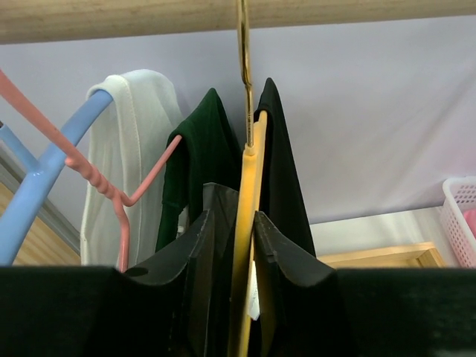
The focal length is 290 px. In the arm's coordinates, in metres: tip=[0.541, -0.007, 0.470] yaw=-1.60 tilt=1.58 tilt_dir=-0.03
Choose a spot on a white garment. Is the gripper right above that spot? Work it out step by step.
White garment: pixel (133, 149)
Going straight down, the gripper lands at: (235, 218)
Error right in the image ~ -0.067 m
Error up in the image ~ 0.054 m
Image right, in the arm's axes = (cos(yaw), sin(yaw)) = (cos(-1.60), sin(-1.60)) = (-0.029, -1.000)
Image up, in the arm's axes = (-sin(yaw), cos(yaw)) = (1.000, -0.029)
Move = error right * image right + error up * image up = -0.067 * (-0.029, -1.000) + 0.054 * (1.000, -0.029) = (0.056, 0.065) m
Target = tip + move = (0.541, -0.007) + (0.056, 0.065) = (0.597, 0.058) m
Distance to move = sqrt(0.056**2 + 0.065**2) = 0.086 m
Lined up (within 0.02 m)? 0.086 >= 0.02, so no
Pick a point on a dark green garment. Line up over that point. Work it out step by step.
Dark green garment: pixel (204, 149)
Going straight down, the gripper lands at: (235, 218)
Error right in the image ~ -0.029 m
Error up in the image ~ 0.107 m
Image right, in the arm's axes = (cos(yaw), sin(yaw)) = (cos(-1.60), sin(-1.60)) = (-0.029, -1.000)
Image up, in the arm's axes = (-sin(yaw), cos(yaw)) = (1.000, -0.029)
Move = error right * image right + error up * image up = -0.029 * (-0.029, -1.000) + 0.107 * (1.000, -0.029) = (0.108, 0.026) m
Target = tip + move = (0.541, -0.007) + (0.108, 0.026) = (0.649, 0.019) m
Distance to move = sqrt(0.108**2 + 0.026**2) = 0.111 m
Lined up before moving (within 0.02 m)? 0.111 >= 0.02, so no
